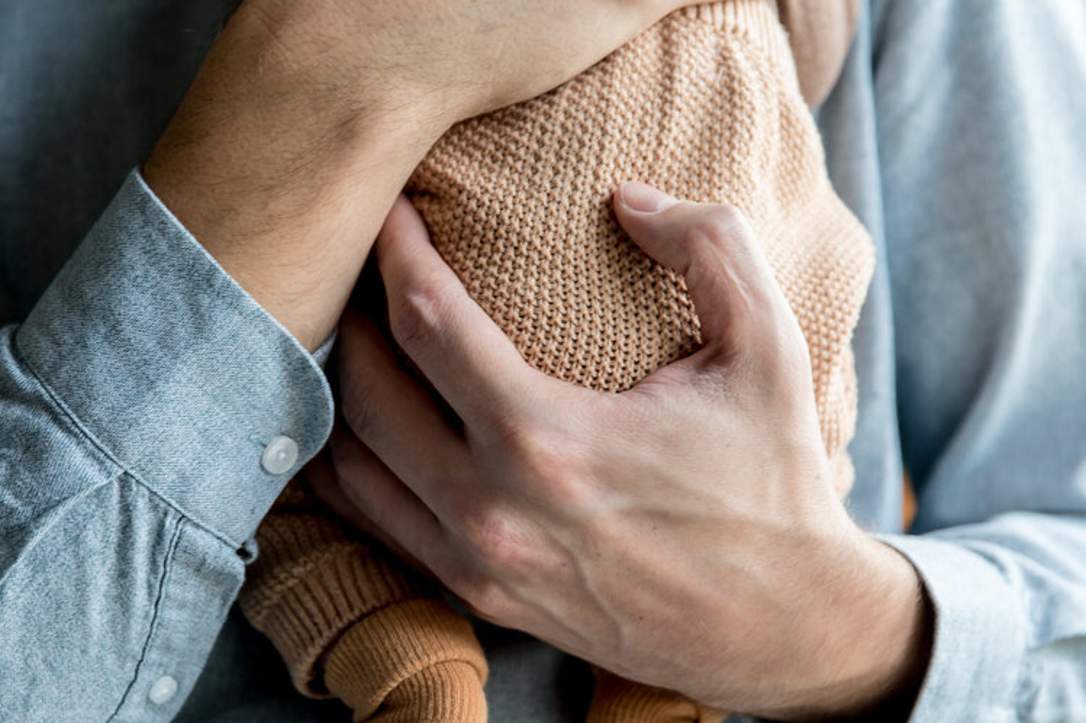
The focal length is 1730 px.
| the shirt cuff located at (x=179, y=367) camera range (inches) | 19.7 |
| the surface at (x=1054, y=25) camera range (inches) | 23.8 |
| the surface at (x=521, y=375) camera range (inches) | 19.4 |
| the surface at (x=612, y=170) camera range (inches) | 20.1 |
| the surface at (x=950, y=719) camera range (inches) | 22.0 |
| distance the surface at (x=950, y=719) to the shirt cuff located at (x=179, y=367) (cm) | 27.2 |
